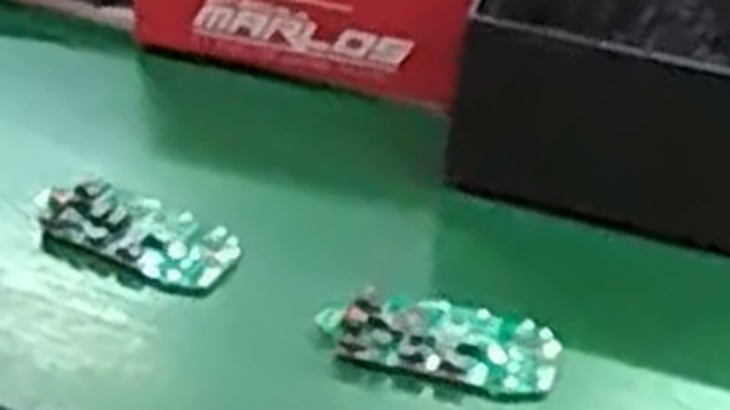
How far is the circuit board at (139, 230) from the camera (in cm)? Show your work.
Opposite edges: (42, 196), (228, 275)
Actual size ~ 9.3 cm
Size in pixels = sqrt((228 - 42)**2 + (275 - 196)**2) = 202 px
Focal length ~ 1560 px
Depth = focal length * actual size / size in pixels = 1560 * 9.3 / 202 = 71.8 cm
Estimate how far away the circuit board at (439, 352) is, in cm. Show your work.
Opposite edges: (317, 316), (557, 372)
Actual size ~ 10.4 cm
Size in pixels = sqrt((557 - 317)**2 + (372 - 316)**2) = 246 px
Depth = focal length * actual size / size in pixels = 1560 * 10.4 / 246 = 66.0 cm
